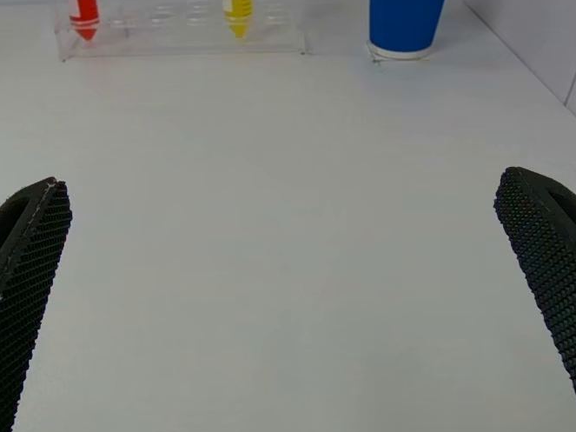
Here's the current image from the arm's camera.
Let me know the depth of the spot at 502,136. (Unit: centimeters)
42.7 centimeters

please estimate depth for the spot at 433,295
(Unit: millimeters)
299 millimeters

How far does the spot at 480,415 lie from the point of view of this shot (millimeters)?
245 millimeters

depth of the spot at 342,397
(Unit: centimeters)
24.8 centimeters

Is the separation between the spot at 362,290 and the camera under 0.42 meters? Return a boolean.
True

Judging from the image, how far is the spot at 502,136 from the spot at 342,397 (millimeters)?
262 millimeters

